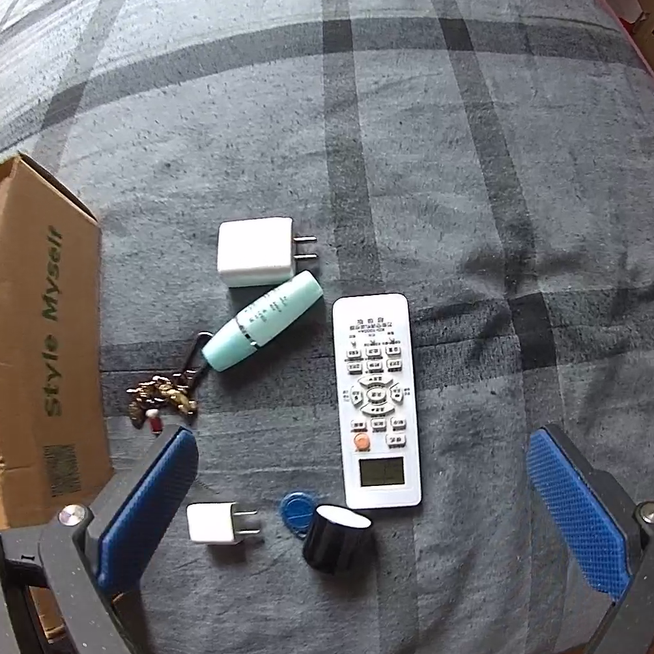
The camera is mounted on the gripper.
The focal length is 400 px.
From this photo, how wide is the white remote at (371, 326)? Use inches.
2 in.
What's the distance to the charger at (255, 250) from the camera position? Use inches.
10 in.
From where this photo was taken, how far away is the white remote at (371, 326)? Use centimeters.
25 cm.
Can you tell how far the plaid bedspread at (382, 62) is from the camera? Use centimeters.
31 cm.
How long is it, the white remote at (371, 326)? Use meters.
0.13 m.
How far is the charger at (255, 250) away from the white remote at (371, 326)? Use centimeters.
9 cm.
